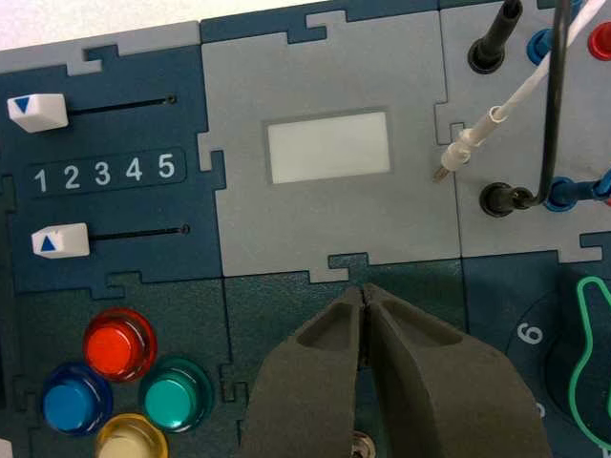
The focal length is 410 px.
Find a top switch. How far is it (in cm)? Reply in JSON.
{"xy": [38, 114], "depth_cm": 17.1}
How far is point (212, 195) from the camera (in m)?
0.180
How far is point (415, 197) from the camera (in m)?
0.171
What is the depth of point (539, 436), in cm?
7.0
